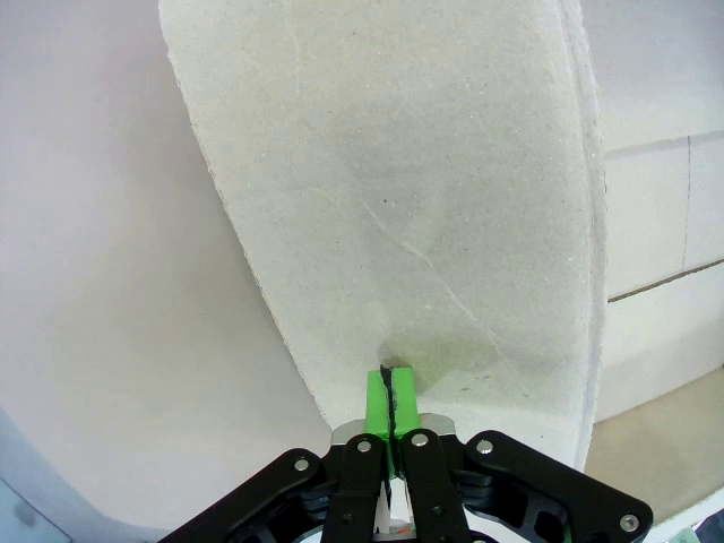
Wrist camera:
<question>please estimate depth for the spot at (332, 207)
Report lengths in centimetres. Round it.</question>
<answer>11 centimetres</answer>
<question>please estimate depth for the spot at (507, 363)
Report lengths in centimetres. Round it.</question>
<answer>13 centimetres</answer>
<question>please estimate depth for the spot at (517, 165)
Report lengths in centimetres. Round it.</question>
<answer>9 centimetres</answer>
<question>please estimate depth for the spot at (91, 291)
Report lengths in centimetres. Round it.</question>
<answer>22 centimetres</answer>
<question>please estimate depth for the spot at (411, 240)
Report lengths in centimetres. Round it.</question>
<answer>11 centimetres</answer>
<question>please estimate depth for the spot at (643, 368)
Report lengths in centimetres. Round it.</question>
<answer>25 centimetres</answer>
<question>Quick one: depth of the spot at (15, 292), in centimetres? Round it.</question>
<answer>22 centimetres</answer>
